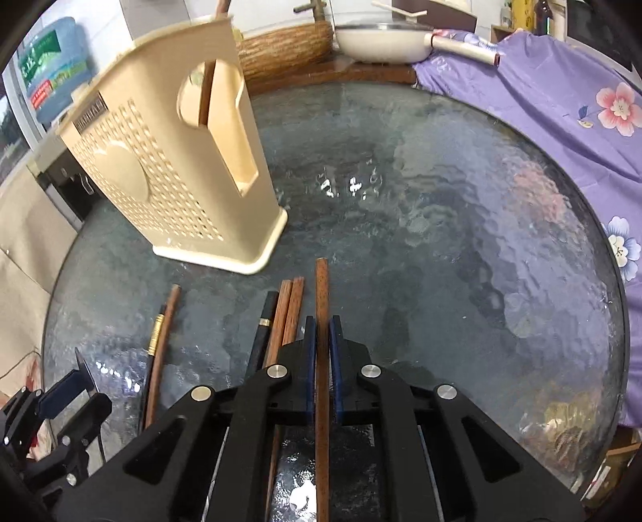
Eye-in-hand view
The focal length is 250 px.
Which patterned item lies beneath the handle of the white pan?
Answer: A purple cloth with a floral pattern lies beneath the handle of the pan.
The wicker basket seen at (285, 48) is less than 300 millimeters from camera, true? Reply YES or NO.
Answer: NO
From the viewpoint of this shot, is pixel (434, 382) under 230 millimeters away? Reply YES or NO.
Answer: YES
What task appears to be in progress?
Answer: Placing chopstick-like sticks into a holder
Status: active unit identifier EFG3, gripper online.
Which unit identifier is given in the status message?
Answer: The unit identifier given is EFG3.
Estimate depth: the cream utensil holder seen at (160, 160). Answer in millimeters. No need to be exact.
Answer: around 92 millimeters
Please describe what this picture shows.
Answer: A black robotic gripper holds a brown stick above a round, textured glass tabletop on which several other sticks and a tilted cream perforated holder rest, with household items in the background.
